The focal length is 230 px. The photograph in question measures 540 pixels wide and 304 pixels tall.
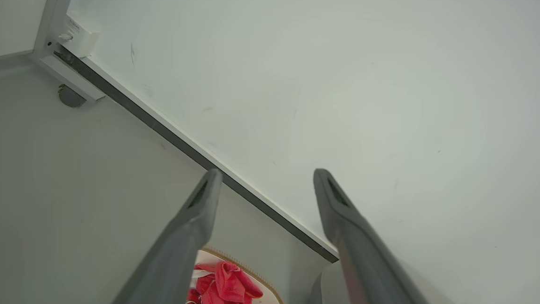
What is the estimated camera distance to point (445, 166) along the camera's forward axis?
2.406 feet

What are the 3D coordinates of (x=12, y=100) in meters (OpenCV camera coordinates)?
(-0.610, -0.122, 0.494)

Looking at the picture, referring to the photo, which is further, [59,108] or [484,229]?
[484,229]

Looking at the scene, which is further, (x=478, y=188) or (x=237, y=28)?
(x=478, y=188)

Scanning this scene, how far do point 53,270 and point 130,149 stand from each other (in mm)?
356

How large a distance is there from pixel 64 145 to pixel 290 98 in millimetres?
597

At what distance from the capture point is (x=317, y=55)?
0.617 metres

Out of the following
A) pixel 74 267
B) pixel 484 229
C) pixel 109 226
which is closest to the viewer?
pixel 74 267

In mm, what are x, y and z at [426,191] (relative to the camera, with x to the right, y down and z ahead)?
(534, 134, 784)

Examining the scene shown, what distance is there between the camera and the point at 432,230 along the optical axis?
0.862 m

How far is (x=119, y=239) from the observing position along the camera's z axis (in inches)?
18.86

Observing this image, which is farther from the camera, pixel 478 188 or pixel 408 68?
pixel 478 188

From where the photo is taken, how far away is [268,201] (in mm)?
857

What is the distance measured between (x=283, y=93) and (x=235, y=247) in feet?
1.600

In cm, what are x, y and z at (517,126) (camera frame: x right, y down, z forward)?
(71.4, -7.3, 65.0)

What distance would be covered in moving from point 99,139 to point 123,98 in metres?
0.181

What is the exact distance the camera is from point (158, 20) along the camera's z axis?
60.8cm

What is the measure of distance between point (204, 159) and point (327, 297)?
57.8 cm

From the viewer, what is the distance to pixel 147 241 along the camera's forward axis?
1.675 ft

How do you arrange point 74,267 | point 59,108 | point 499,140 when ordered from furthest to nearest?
1. point 499,140
2. point 59,108
3. point 74,267

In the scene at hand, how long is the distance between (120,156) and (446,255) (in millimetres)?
1240

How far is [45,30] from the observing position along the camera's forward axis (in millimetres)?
503

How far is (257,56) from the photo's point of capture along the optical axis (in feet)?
2.072
